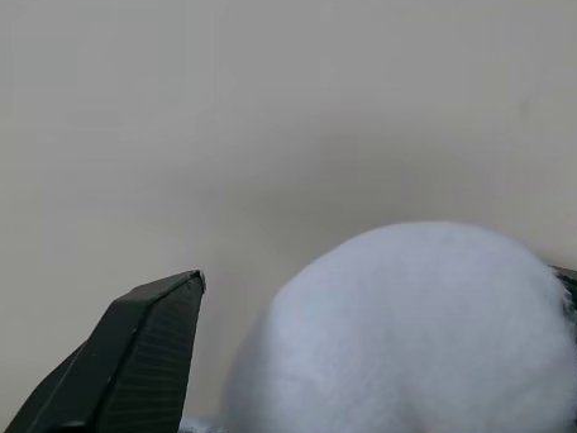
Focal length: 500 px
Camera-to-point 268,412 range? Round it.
8 cm.

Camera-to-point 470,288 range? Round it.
8 cm.

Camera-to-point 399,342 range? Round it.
7 cm.

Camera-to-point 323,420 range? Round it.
7 cm.

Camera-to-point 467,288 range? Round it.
8 cm.

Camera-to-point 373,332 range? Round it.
8 cm.

